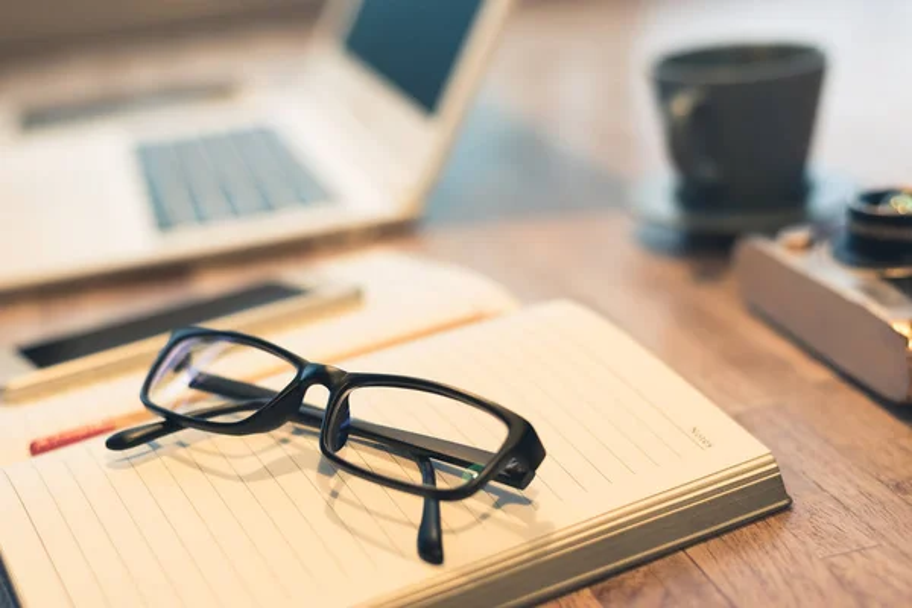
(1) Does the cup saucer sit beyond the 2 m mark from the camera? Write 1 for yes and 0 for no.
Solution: 0
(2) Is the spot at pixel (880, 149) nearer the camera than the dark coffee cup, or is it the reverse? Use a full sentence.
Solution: Between the spot at pixel (880, 149) and the dark coffee cup, the one that comes first in depth is the dark coffee cup.
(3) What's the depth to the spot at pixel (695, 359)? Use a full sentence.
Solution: The z-distance from the camera to the spot at pixel (695, 359) is 0.770 m.
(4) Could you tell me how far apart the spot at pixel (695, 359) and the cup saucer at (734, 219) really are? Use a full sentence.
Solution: Measured in 3D, the distance from the spot at pixel (695, 359) to the cup saucer at (734, 219) is 0.129 m.
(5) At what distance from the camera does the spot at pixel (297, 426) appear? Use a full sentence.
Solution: The range from the camera to the spot at pixel (297, 426) is 0.672 m.
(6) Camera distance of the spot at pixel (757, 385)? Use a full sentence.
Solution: Relative to the camera, the spot at pixel (757, 385) sits at a depth of 0.740 m.
